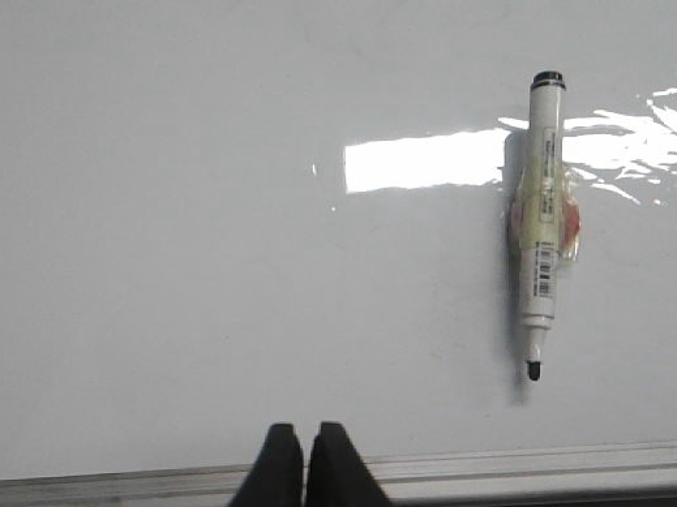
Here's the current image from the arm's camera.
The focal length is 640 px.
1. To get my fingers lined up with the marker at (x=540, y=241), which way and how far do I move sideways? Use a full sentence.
The TCP must translate sideways to align with the marker at (x=540, y=241), by 101 mm right.
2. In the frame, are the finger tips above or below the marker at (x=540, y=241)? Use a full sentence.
The finger tips appear below the marker at (x=540, y=241) in the frame.
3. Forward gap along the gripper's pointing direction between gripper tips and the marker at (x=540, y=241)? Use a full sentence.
The forward offset of the marker at (x=540, y=241) from the gripper's fingertips along the approach axis is 160 mm.
